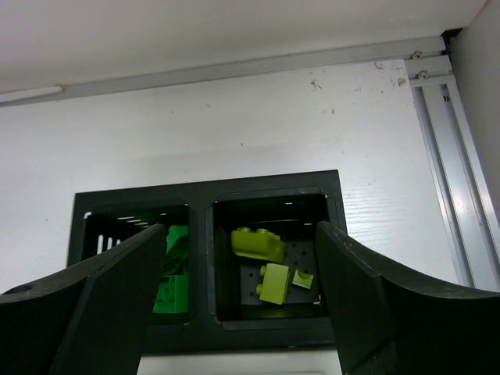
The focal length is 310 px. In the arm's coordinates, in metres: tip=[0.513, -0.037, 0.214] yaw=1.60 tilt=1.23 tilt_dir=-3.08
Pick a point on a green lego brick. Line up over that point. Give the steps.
Green lego brick: at (261, 244)
Going straight down, the gripper lands at: (260, 260)
Gap right in the picture ≈ 0.001 m
Gap up in the picture ≈ 0.011 m
Picture right, in the arm's axes = (cos(yaw), sin(yaw)) = (cos(1.60), sin(1.60)) = (-0.029, 1.000)
Picture up, in the arm's axes = (-sin(yaw), cos(yaw)) = (-1.000, -0.029)
Move = gap right * picture right + gap up * picture up = 0.001 * (-0.029, 1.000) + 0.011 * (-1.000, -0.029) = (-0.011, 0.001) m
Target = tip + move = (0.513, -0.037) + (-0.011, 0.001) = (0.502, -0.036) m
Distance to move = sqrt((-0.011)^2 + 0.001^2) = 0.011 m
Lined up already (within 0.02 m)? 0.011 < 0.02, so yes
